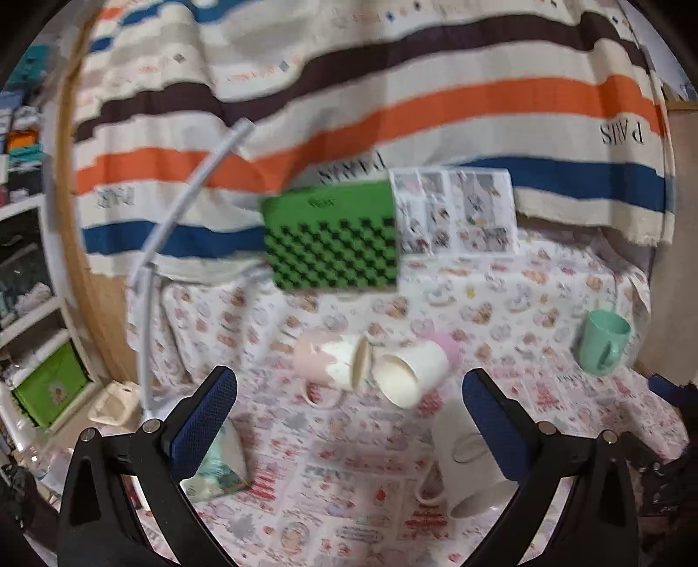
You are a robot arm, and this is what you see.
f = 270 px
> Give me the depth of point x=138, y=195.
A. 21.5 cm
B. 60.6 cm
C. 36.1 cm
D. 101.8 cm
C. 36.1 cm
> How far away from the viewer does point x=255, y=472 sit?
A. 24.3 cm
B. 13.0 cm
A. 24.3 cm
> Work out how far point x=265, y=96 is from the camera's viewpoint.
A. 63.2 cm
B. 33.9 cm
B. 33.9 cm
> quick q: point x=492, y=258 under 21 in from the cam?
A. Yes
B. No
A. Yes
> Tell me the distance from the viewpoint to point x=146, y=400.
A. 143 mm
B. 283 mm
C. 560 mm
B. 283 mm
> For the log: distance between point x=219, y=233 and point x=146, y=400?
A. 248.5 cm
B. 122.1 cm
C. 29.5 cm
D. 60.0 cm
C. 29.5 cm
